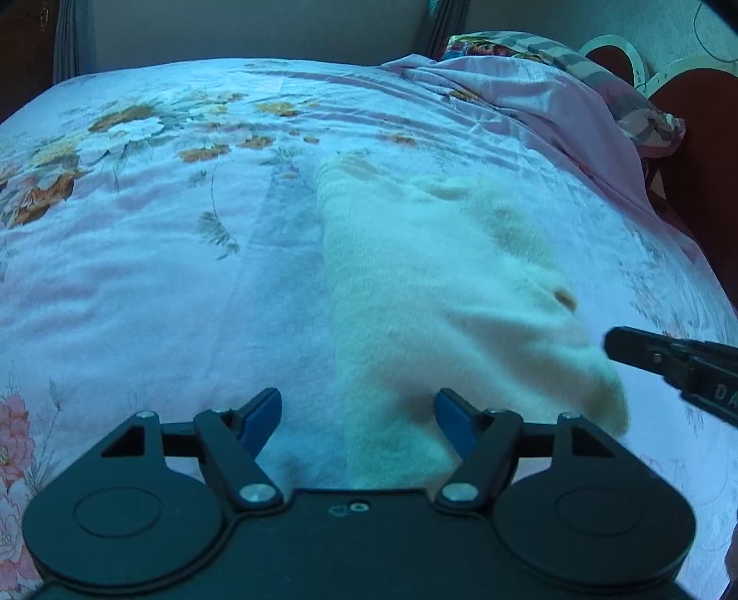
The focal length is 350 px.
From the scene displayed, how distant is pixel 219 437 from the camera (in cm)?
8.0

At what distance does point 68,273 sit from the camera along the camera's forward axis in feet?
0.615

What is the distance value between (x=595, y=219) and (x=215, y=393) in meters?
0.565

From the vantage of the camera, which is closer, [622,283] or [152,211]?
[152,211]

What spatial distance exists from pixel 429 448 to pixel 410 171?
319 mm

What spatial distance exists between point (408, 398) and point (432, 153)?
15.01 inches

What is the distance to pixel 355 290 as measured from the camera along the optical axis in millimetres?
190

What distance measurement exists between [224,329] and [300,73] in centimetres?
70.8

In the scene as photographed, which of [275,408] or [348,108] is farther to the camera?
[348,108]

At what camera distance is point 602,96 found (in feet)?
1.820

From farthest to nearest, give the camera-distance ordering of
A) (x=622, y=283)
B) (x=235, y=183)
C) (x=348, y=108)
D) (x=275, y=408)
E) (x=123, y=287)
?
(x=348, y=108)
(x=622, y=283)
(x=235, y=183)
(x=123, y=287)
(x=275, y=408)

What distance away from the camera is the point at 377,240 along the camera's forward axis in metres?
0.217

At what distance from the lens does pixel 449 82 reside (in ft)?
2.330

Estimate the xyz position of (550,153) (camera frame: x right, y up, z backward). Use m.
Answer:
(0.395, 0.332, -0.581)

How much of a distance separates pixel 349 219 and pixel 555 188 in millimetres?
426

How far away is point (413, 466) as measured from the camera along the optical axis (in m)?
0.129

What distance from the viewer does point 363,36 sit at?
1.297 meters

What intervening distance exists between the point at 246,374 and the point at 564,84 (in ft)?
2.740

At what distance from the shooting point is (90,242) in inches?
8.32

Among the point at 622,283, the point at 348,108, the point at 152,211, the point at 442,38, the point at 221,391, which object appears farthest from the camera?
the point at 442,38

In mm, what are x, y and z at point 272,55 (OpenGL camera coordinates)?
(-424, 1235, -1271)

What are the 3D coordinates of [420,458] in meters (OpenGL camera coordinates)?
(0.025, -0.060, -0.131)

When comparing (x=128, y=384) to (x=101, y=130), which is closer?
(x=128, y=384)
